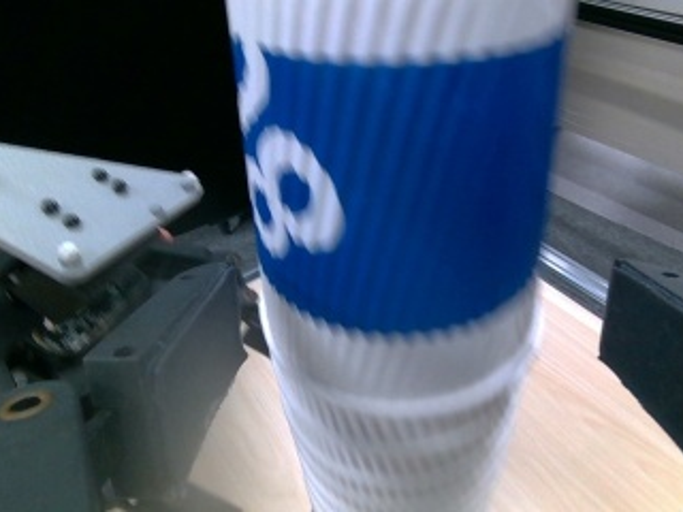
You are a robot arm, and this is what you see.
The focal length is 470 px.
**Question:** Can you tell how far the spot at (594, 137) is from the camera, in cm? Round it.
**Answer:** 155 centimeters

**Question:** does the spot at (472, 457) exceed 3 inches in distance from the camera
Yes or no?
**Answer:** yes

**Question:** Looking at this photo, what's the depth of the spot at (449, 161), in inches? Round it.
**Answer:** 3 inches

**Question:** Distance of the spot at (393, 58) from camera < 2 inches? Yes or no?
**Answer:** no

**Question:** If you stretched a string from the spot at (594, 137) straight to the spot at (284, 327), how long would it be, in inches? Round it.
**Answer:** 69 inches

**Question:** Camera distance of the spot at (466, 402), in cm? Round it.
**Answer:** 11 centimeters

